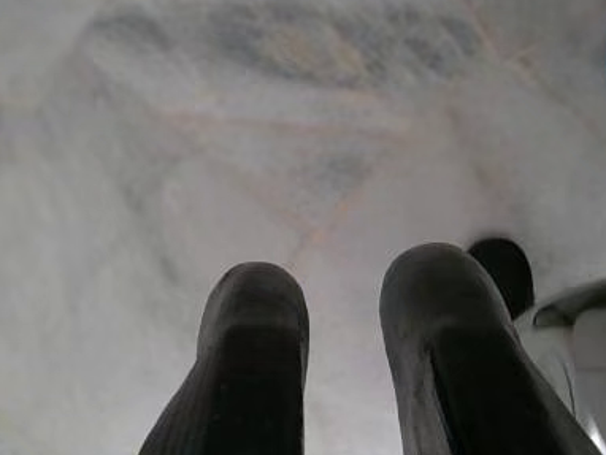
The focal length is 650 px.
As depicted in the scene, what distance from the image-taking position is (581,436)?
63mm

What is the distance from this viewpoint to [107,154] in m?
0.66

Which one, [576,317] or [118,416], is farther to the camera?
[118,416]

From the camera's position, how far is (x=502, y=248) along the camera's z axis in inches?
23.70

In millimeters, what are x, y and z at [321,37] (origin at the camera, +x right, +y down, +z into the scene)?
(17, -181, 621)

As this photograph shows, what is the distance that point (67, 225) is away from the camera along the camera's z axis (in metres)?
0.67

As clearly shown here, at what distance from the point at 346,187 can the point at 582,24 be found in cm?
25.8

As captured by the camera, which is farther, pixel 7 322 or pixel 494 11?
pixel 7 322

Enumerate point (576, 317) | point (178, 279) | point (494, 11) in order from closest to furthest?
point (576, 317)
point (494, 11)
point (178, 279)

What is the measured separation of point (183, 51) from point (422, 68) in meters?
0.23

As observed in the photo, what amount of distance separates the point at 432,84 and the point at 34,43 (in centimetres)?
40.6

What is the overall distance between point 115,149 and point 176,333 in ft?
0.66

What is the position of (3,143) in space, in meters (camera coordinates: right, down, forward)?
(-0.316, -0.088, 0.679)

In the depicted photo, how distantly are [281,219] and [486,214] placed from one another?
0.646ft

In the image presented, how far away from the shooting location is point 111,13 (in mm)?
652

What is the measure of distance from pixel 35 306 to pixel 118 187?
0.529ft

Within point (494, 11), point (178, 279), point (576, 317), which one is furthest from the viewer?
point (178, 279)

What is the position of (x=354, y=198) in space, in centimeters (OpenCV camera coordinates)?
(5.0, -2.7, 62.6)

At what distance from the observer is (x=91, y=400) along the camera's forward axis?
0.68 m

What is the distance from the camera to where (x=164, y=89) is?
0.65 meters

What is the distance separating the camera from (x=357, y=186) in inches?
24.58

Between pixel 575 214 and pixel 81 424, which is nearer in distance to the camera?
pixel 575 214

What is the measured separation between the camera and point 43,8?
0.66m
